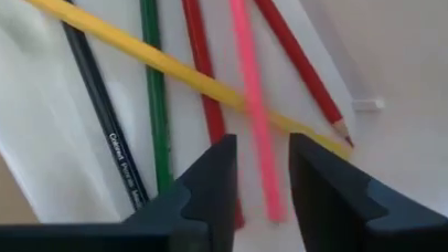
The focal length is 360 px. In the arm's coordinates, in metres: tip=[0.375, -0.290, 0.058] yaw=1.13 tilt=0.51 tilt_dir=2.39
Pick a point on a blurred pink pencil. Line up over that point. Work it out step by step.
Blurred pink pencil: pixel (243, 53)
Spot straight below the gripper: (233, 142)
Error right in the image ≈ 0.004 m
Error up in the image ≈ 0.042 m
Image right, in the arm's axes = (cos(yaw), sin(yaw)) = (cos(1.13), sin(1.13)) = (0.427, 0.904)
Image up, in the arm's axes = (-sin(yaw), cos(yaw)) = (-0.904, 0.427)
Move = error right × image right + error up × image up = 0.004 × (0.427, 0.904) + 0.042 × (-0.904, 0.427) = (-0.036, 0.022) m
New position = tip + move = (0.375, -0.290) + (-0.036, 0.022) = (0.339, -0.268) m
Distance to move = √((-0.036)² + 0.022²) = 0.042 m
Lined up to begin with (within 0.02 m)? 0.042 ≥ 0.02, so no
